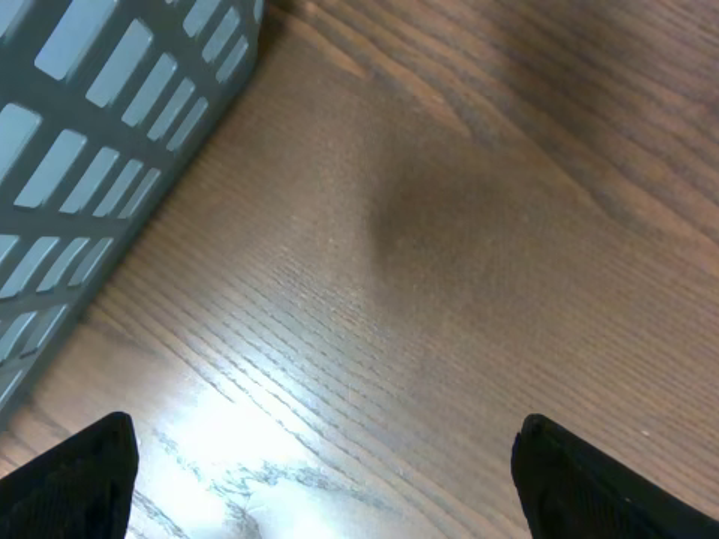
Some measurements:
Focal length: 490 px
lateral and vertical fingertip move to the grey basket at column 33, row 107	left by 7.0 centimetres, up by 5.6 centimetres
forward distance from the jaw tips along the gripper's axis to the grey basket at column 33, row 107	5.4 centimetres
